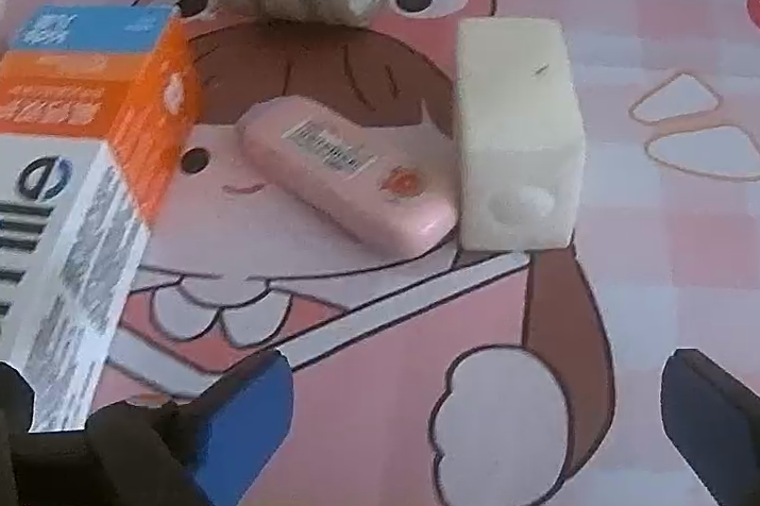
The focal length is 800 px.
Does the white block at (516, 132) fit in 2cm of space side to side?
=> No
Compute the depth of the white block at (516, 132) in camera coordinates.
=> 19.1cm, roughly.
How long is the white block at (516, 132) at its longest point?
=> It measures roughly 6.4cm.
